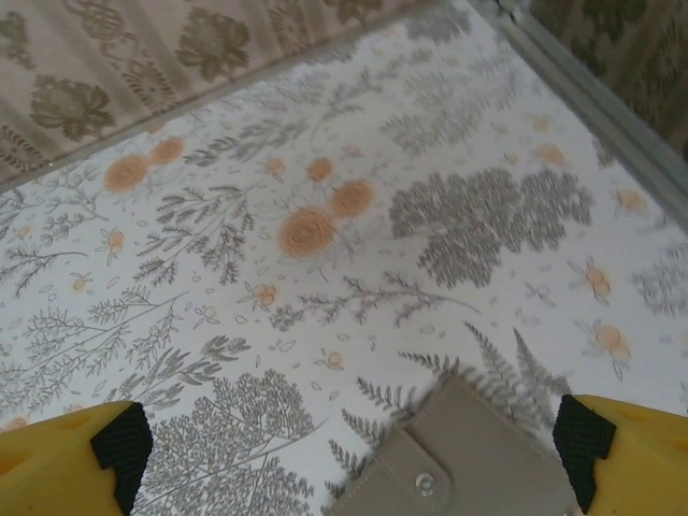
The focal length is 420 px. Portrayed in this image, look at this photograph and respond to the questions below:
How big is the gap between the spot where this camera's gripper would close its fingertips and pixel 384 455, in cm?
14.8

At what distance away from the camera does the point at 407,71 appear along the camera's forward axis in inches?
13.89

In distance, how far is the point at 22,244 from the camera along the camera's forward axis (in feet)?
1.14

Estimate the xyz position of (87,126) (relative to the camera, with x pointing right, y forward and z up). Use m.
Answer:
(-0.243, 0.389, 0.123)

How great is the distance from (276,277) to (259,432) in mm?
99

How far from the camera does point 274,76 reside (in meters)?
0.38

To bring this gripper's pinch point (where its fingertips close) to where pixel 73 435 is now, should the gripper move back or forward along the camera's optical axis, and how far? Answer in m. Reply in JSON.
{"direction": "back", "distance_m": 0.020}

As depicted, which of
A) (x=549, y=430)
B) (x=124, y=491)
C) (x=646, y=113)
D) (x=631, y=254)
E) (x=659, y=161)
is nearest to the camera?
(x=124, y=491)

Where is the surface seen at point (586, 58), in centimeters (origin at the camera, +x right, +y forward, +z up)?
(21.0, 36.3, 17.4)

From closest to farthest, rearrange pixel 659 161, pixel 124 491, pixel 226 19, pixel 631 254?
1. pixel 124 491
2. pixel 631 254
3. pixel 659 161
4. pixel 226 19

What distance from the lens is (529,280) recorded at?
256 millimetres

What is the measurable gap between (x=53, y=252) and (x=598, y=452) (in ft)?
1.27

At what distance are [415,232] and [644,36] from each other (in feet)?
0.75

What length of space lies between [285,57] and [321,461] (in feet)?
1.12

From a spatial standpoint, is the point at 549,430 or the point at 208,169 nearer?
the point at 549,430

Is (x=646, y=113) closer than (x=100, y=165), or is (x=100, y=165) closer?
(x=646, y=113)

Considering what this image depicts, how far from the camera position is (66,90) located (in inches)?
14.07

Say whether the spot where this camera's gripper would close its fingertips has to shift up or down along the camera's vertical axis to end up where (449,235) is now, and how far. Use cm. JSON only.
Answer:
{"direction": "up", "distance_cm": 5.0}

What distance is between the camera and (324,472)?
0.23 m

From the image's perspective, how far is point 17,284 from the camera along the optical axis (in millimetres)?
329

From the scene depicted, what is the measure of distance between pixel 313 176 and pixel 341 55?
134 mm

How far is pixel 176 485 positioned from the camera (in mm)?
241

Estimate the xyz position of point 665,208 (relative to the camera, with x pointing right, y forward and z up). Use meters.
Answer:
(0.200, 0.260, 0.031)

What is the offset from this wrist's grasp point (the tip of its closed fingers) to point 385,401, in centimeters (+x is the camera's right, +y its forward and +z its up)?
(2.1, 14.8, -4.7)

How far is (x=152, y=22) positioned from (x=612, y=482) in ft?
1.34

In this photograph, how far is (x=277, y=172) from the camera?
0.33 metres

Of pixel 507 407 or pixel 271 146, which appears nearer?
pixel 507 407
